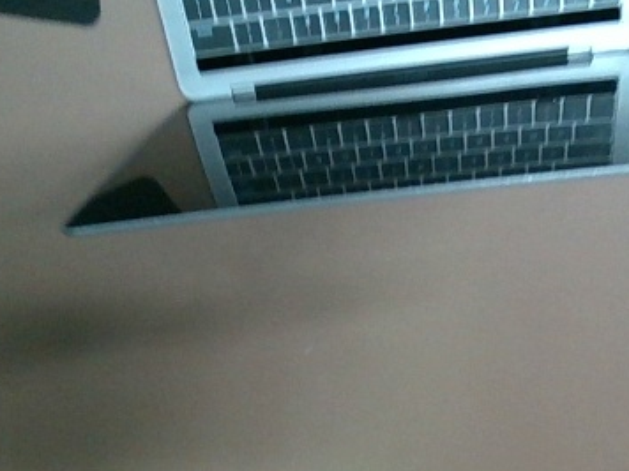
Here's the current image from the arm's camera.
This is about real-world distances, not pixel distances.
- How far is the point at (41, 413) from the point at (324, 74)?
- 36.9 cm
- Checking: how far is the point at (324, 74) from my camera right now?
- 46.2 cm
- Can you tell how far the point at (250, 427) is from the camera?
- 57.7 cm
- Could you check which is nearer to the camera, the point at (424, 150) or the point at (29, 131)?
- the point at (424, 150)
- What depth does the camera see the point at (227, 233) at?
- 51.4 cm
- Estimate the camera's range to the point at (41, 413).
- 59.1 cm
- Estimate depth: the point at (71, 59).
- 48.2 cm
